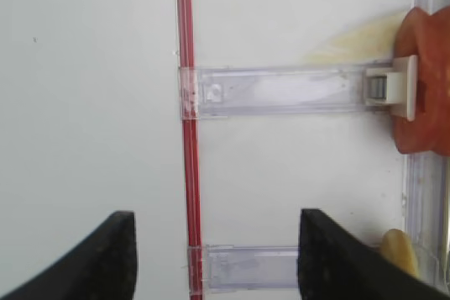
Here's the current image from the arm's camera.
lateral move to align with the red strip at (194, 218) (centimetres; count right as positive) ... -1.6
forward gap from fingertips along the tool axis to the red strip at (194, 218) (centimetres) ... 17.9
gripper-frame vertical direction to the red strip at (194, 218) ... down
